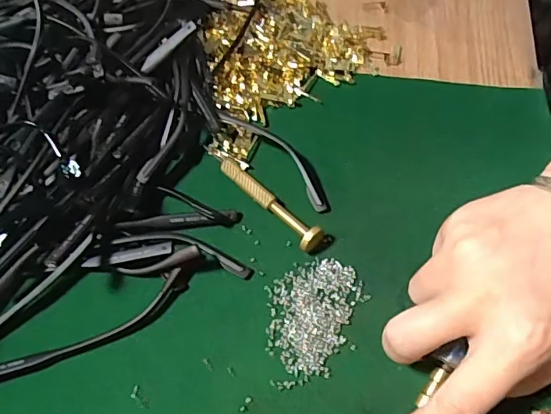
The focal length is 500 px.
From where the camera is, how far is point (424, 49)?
0.352 metres

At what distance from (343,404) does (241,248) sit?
0.313 ft

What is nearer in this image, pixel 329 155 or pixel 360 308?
pixel 360 308

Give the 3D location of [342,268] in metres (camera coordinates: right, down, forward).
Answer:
(0.036, 0.033, 0.268)

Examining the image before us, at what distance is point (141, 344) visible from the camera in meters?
0.251

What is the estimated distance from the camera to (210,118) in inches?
11.68

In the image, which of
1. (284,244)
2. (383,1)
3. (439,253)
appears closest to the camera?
(439,253)

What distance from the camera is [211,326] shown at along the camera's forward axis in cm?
25.5

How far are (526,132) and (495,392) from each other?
0.597 ft

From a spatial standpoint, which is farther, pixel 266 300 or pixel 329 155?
pixel 329 155

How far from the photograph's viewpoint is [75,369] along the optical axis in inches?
9.66

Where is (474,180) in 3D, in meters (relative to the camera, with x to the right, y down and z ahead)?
(0.118, -0.016, 0.299)

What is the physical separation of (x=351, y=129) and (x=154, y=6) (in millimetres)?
160

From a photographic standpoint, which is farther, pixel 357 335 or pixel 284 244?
pixel 284 244

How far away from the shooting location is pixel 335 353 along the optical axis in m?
0.247

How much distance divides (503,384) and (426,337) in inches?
1.26

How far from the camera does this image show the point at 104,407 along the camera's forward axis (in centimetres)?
23.8

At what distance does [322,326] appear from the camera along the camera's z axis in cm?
25.2

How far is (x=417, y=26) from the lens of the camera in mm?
364

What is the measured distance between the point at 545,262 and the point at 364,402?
0.339 feet

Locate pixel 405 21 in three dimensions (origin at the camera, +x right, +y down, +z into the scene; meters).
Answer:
(0.095, -0.136, 0.368)

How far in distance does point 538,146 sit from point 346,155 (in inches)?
4.57

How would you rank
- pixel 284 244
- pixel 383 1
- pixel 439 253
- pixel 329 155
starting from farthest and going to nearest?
pixel 383 1
pixel 329 155
pixel 284 244
pixel 439 253
